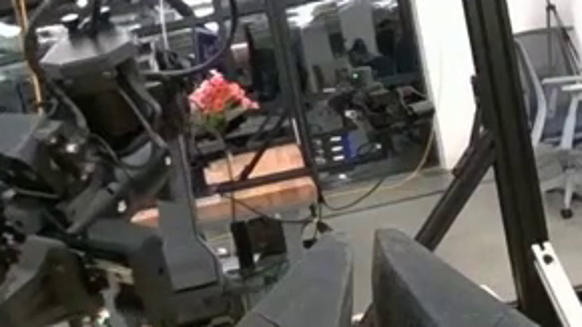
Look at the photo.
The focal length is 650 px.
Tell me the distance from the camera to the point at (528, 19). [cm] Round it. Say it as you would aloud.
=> four hundred thirty-three centimetres
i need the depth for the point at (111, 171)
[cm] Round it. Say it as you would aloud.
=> forty-four centimetres
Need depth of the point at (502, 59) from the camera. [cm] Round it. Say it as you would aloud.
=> sixty-five centimetres
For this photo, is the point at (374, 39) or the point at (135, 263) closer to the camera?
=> the point at (135, 263)
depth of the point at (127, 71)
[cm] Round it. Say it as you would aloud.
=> forty-four centimetres
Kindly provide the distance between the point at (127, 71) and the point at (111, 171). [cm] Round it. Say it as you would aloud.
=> seven centimetres
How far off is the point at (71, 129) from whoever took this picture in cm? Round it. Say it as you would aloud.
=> forty-one centimetres
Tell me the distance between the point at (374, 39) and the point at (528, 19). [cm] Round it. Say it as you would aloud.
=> one hundred six centimetres
